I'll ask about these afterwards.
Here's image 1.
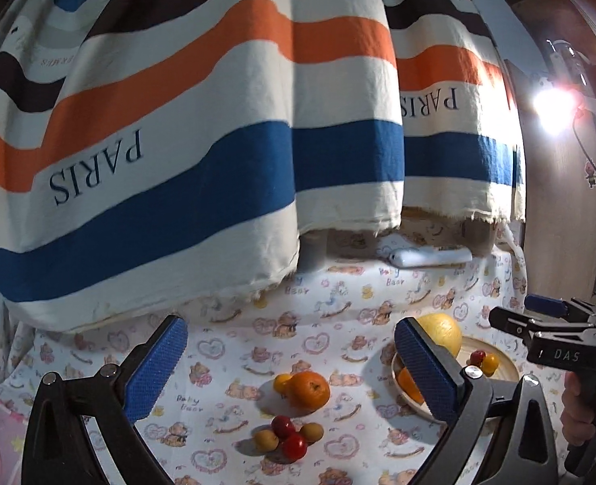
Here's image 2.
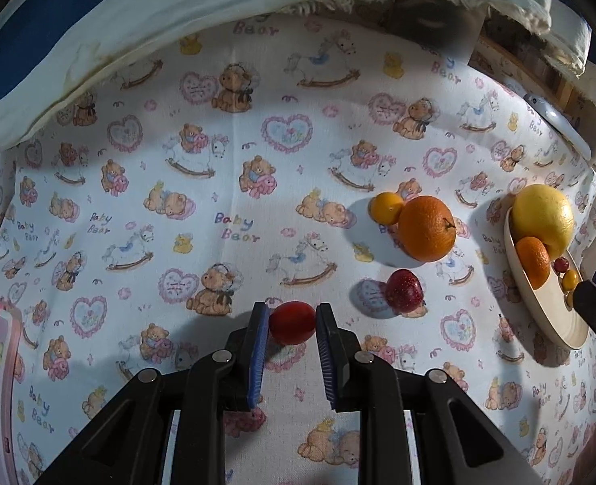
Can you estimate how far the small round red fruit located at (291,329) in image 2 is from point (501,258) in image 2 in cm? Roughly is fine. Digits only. 23
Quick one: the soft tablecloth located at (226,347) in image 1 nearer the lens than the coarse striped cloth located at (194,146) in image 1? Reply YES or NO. NO
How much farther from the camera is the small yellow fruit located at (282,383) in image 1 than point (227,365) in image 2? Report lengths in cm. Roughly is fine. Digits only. 20
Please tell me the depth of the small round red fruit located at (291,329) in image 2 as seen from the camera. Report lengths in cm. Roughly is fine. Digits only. 11
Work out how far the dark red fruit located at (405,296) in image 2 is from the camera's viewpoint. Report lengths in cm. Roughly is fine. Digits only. 14
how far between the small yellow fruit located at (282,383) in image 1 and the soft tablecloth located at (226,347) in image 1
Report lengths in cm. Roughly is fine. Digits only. 8
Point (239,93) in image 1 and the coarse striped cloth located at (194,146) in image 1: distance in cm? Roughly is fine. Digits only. 6
